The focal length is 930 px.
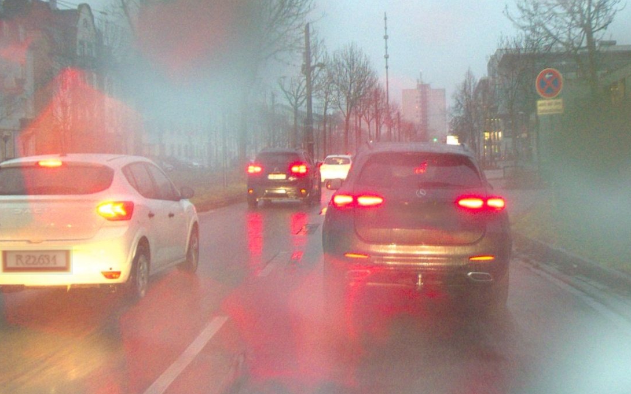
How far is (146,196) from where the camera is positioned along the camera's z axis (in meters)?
8.95

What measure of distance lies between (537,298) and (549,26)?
1188 cm

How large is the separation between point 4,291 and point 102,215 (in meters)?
1.05

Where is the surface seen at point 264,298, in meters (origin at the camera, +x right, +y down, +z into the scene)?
(-0.44, 0.84, 8.28)

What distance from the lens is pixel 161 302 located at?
8966 millimetres

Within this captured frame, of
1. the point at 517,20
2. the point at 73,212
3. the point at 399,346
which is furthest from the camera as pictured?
the point at 517,20

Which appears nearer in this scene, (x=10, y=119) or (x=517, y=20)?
(x=10, y=119)

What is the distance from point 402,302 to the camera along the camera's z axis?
27.1 feet

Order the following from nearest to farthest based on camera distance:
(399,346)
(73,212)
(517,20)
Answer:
(399,346) → (73,212) → (517,20)

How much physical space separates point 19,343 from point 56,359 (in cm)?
35

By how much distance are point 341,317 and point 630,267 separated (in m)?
4.02

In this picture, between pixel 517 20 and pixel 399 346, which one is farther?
pixel 517 20

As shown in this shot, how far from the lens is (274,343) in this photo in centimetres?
807

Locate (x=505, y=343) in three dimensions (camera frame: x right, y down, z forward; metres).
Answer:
(1.67, 1.24, 8.18)

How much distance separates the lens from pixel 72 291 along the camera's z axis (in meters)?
8.79

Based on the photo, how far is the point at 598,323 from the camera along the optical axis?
8.17 meters

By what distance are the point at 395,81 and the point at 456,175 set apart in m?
0.96

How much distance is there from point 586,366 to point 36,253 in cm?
497

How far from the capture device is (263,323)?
8380 millimetres

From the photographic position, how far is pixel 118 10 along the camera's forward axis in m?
23.3

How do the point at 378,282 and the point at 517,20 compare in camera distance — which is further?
the point at 517,20

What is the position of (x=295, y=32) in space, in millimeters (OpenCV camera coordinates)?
(-790, -6286, 37404)

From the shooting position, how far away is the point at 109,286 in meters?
8.88
